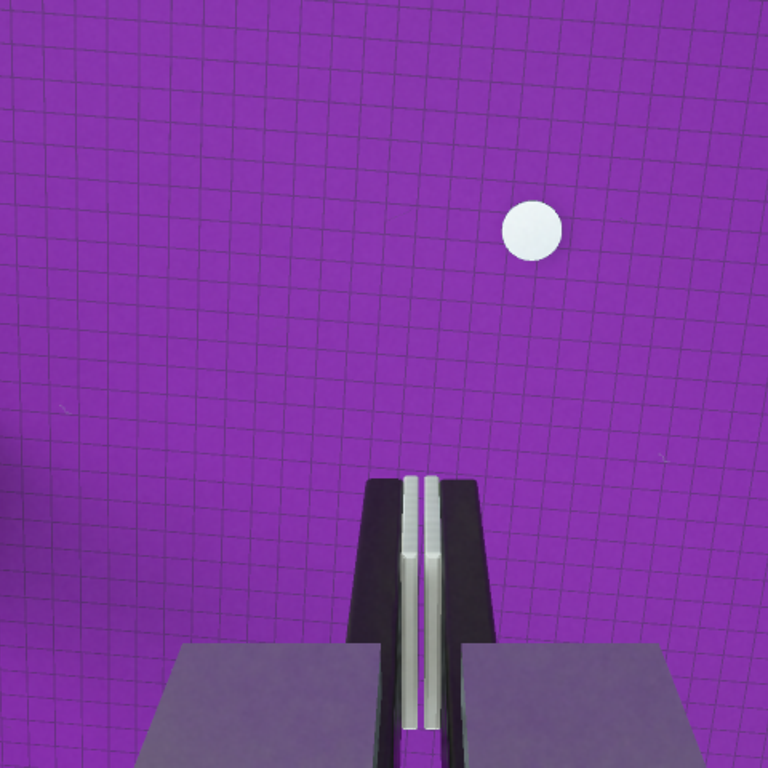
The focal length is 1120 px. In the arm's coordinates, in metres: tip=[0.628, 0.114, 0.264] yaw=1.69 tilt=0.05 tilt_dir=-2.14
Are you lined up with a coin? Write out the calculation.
Coin: at (532, 231)
Where the gripper would land: (454, 218)
Error right in the image ≈ 0.028 m
Error up in the image ≈ -0.003 m
Image right, in the arm's axes = (cos(yaw), sin(yaw)) = (cos(1.69), sin(1.69)) = (-0.119, 0.993)
Image up, in the arm's axes = (-sin(yaw), cos(yaw)) = (-0.993, -0.119)
Move = error right × image right + error up × image up = 0.028 × (-0.119, 0.993) + (-0.003) × (-0.993, -0.119) = (0.000, 0.028) m
New position = tip + move = (0.628, 0.114) + (0.000, 0.028) = (0.628, 0.142) m
Distance to move = √(0.000² + 0.028²) = 0.028 m
Lined up (within 0.02 m)? 0.028 ≥ 0.02, so no
